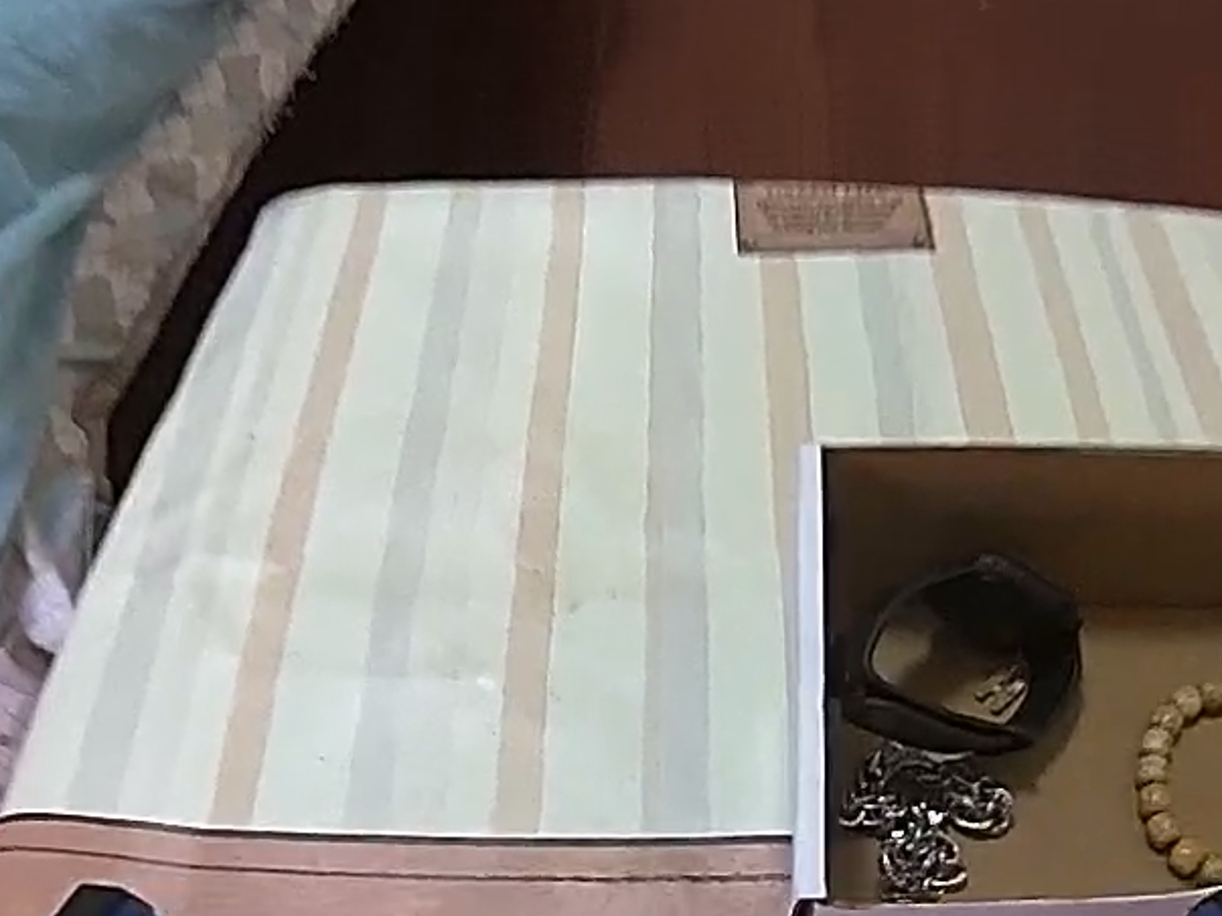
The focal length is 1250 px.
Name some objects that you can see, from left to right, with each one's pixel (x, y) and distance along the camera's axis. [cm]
1. silver chain: [921, 807], 31.1 cm
2. black wristband: [994, 604], 32.1 cm

